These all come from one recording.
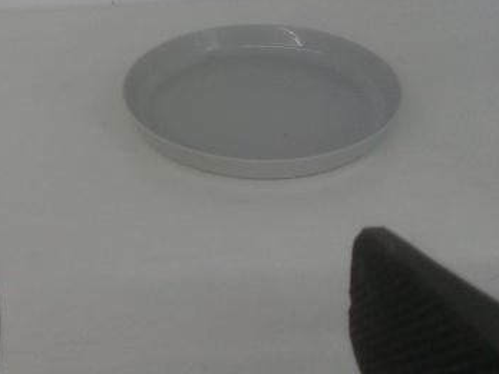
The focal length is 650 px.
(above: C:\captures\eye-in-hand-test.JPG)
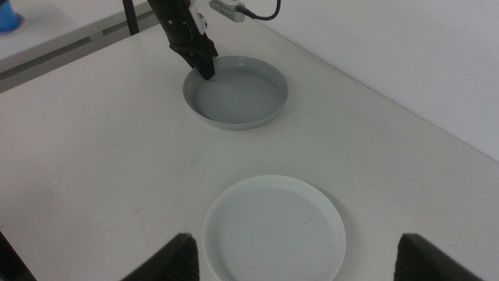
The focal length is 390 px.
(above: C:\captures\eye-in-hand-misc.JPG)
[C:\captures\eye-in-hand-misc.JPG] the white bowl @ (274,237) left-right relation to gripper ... left
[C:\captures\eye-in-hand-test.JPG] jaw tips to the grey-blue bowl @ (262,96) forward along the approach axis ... 34.1 centimetres
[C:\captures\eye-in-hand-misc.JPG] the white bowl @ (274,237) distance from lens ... 52.9 centimetres
